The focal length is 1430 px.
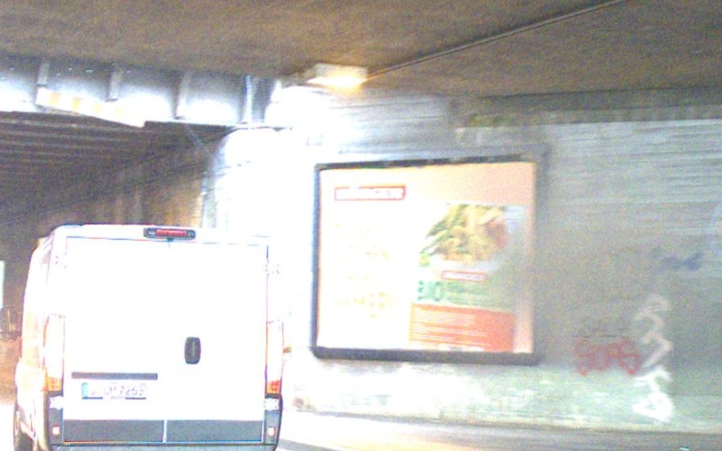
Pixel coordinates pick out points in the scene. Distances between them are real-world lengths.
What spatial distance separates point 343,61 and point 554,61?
8.44 feet

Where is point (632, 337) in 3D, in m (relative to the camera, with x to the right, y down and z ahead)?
(3.63, 1.43, 18.95)

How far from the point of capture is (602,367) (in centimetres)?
1912

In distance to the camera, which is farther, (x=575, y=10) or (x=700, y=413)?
(x=700, y=413)

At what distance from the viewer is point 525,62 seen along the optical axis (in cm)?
1715

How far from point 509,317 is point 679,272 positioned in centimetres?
255

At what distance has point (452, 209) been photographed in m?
20.5

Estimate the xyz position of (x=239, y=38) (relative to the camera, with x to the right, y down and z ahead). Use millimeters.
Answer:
(-1319, -1937, 15940)

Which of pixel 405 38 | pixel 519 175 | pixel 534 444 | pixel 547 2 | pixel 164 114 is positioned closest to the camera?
pixel 547 2

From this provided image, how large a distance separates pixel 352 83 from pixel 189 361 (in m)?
6.86

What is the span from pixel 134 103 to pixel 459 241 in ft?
23.4

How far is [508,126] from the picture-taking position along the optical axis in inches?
793

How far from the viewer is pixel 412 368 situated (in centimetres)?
2078

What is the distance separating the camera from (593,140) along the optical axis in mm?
19458

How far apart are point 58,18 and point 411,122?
702 centimetres

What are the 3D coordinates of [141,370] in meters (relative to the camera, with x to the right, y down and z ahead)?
(-1.77, 1.12, 11.71)

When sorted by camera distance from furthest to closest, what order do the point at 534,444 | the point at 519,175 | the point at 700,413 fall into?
the point at 519,175 > the point at 700,413 > the point at 534,444

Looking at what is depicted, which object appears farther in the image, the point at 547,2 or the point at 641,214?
the point at 641,214

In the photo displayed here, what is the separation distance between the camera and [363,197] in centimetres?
2135

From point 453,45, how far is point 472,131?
4.42 meters

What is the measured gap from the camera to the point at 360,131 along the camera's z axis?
21.5 m

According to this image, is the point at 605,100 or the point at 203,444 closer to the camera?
the point at 203,444

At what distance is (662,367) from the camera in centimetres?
1874
